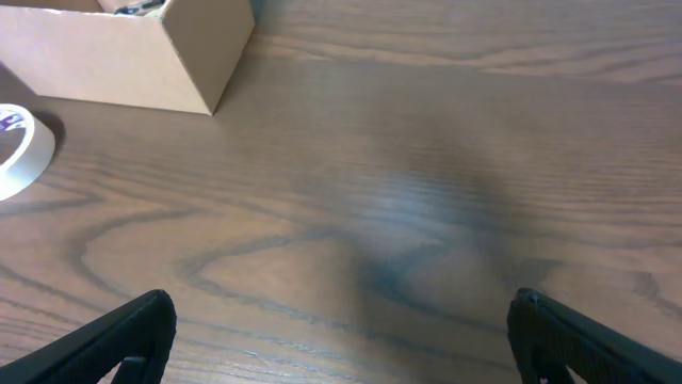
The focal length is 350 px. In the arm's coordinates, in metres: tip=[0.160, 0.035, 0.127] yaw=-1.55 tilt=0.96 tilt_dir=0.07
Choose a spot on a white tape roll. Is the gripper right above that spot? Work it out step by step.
White tape roll: pixel (27, 161)
Going straight down, the gripper lands at: (353, 360)
Offset right in the picture ≈ -0.270 m
Offset up in the picture ≈ 0.147 m
Picture right, in the arm's axes = (cos(yaw), sin(yaw)) = (cos(-1.55), sin(-1.55)) = (0.021, -1.000)
Picture up, in the arm's axes = (-sin(yaw), cos(yaw)) = (1.000, 0.021)
Move = offset right × picture right + offset up × picture up = -0.270 × (0.021, -1.000) + 0.147 × (1.000, 0.021) = (0.141, 0.273) m
Goal = tip + move = (0.160, 0.035) + (0.141, 0.273) = (0.301, 0.308) m
Length of the move = √(0.141² + 0.273²) = 0.307 m
Lined up (within 0.02 m)? 0.307 ≥ 0.02, so no
